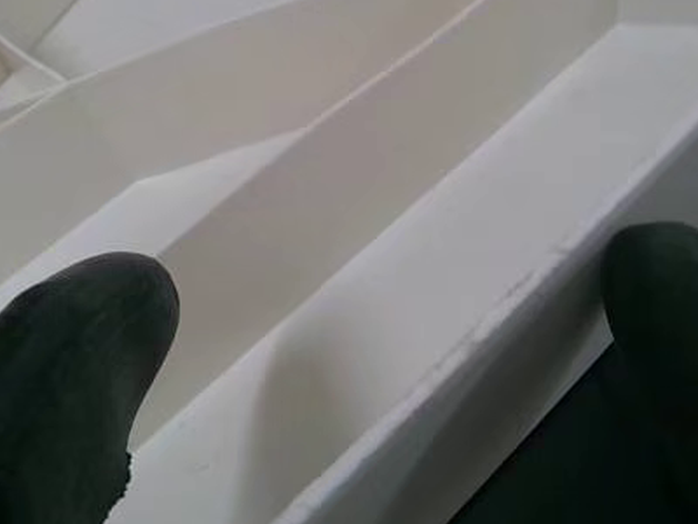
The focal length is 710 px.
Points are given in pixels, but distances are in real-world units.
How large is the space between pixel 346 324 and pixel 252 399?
0.073 ft

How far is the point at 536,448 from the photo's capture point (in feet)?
0.378

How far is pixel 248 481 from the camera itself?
12.1cm

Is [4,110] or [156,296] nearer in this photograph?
[156,296]

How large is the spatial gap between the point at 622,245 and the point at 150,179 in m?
0.122

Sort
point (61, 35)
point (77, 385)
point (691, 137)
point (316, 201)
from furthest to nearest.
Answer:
point (61, 35) → point (316, 201) → point (691, 137) → point (77, 385)

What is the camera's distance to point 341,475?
0.247 ft

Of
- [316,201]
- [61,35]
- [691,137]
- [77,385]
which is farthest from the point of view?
[61,35]

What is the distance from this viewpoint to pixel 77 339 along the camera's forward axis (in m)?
0.071

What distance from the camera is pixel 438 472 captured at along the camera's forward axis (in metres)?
0.092

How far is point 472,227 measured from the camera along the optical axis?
0.141 metres

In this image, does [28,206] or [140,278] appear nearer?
[140,278]

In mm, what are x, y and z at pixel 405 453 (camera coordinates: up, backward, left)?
(-21, -82, -6)

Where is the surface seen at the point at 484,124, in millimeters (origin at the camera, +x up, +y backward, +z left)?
(29, -151, -29)

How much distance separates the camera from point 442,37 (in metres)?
0.134

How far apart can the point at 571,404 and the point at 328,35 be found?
0.323ft

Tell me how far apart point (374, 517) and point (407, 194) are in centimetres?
7.5

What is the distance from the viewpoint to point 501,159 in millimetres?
149

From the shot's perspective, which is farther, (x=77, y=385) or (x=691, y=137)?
(x=691, y=137)

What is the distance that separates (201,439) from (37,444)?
0.068 meters

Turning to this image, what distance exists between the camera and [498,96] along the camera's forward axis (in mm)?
150

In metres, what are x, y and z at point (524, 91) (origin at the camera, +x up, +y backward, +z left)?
(0.038, -0.155, -0.039)
